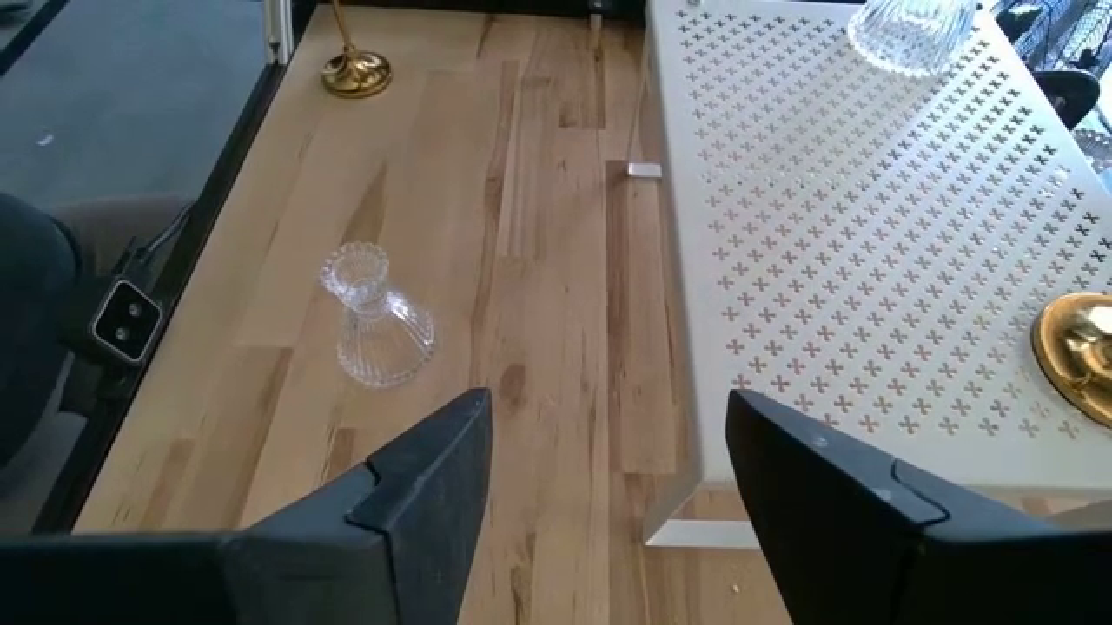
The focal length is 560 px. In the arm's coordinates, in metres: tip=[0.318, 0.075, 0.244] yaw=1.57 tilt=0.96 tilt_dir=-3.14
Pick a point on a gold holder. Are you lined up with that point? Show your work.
Gold holder: at (1071, 332)
Where the gripper would land if it went straight down: (585, 594)
Error right in the picture: about 0.204 m
Error up in the picture: about 0.081 m
Picture right, in the arm's axes = (cos(yaw), sin(yaw)) = (cos(1.57), sin(1.57)) = (0.001, 1.000)
Picture up, in the arm's axes = (-sin(yaw), cos(yaw)) = (-1.000, 0.001)
Move = error right * picture right + error up * picture up = 0.204 * (0.001, 1.000) + 0.081 * (-1.000, 0.001) = (-0.081, 0.204) m
New position = tip + move = (0.318, 0.075) + (-0.081, 0.204) = (0.237, 0.279) m
Length of the move = sqrt((-0.081)^2 + 0.204^2) = 0.219 m
Lined up (within 0.02 m)? 0.219 >= 0.02, so no
